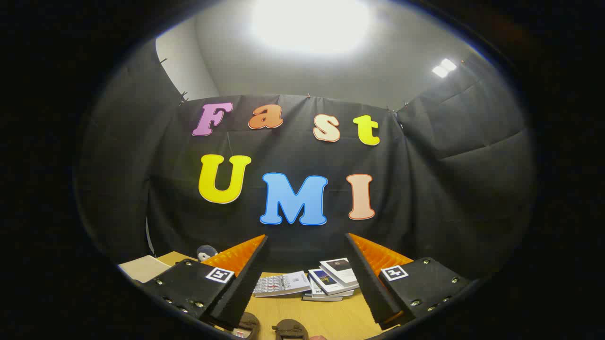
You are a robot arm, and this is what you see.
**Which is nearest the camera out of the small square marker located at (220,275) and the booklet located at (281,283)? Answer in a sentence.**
The small square marker located at (220,275) and the booklet located at (281,283) differ in depth, and the closer of them is the small square marker.

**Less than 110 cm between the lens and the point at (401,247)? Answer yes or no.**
Yes

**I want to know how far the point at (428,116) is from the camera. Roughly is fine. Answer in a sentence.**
By my estimate, the point at (428,116) is 65 cm from the camera.

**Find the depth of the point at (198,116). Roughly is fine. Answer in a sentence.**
The point at (198,116) is at a depth of 84 cm.

